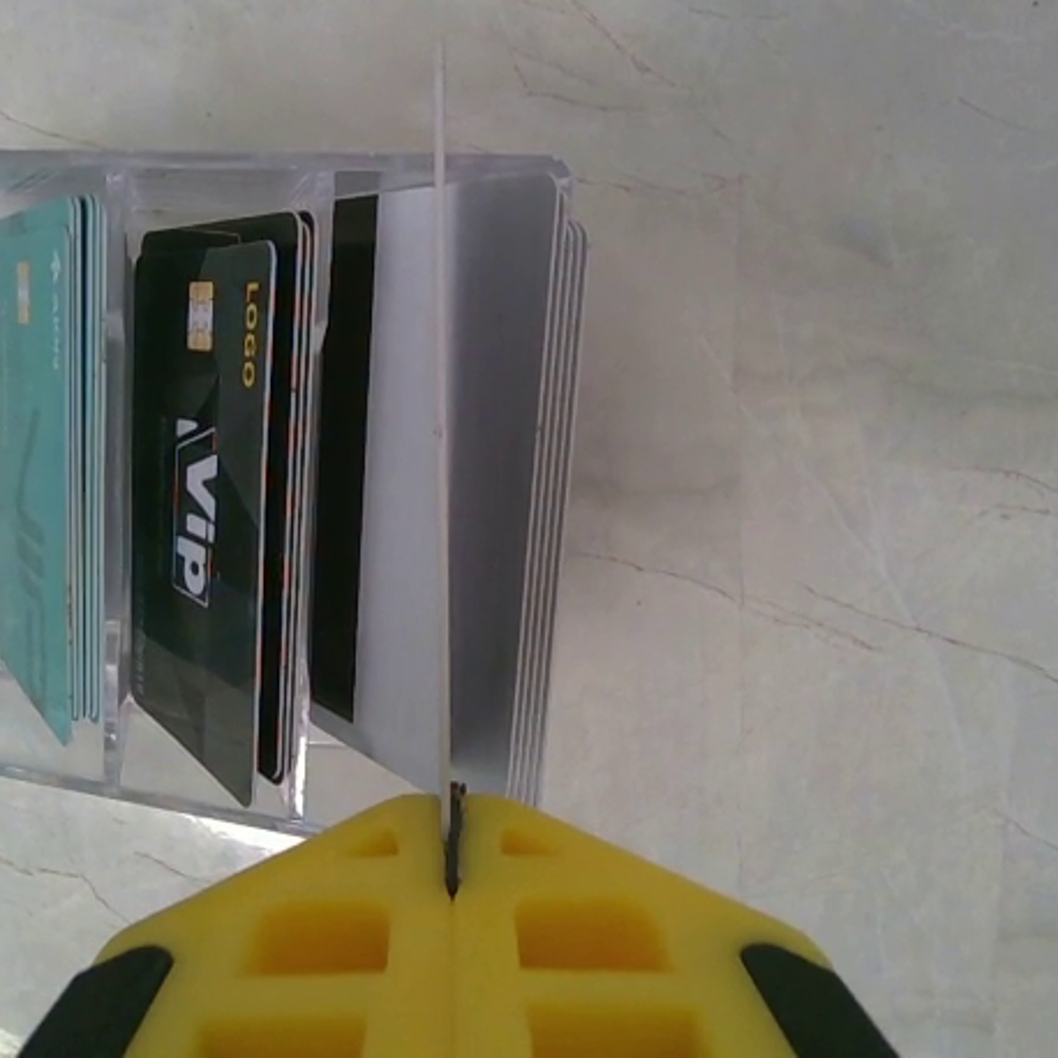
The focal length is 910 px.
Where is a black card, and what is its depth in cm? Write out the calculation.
Position in the image: (204, 296)
Edge pixels: (191, 755), (206, 247)
Size in the image = √((206 − 191)² + (755 − 247)²) = 508 px
Actual size ≈ 8.0 cm
Depth = focal length × actual size ÷ size in the image = 910 × 8.0 ÷ 508 = 14.3 cm
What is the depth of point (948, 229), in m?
0.175
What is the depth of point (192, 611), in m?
0.143
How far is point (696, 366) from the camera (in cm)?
18.2
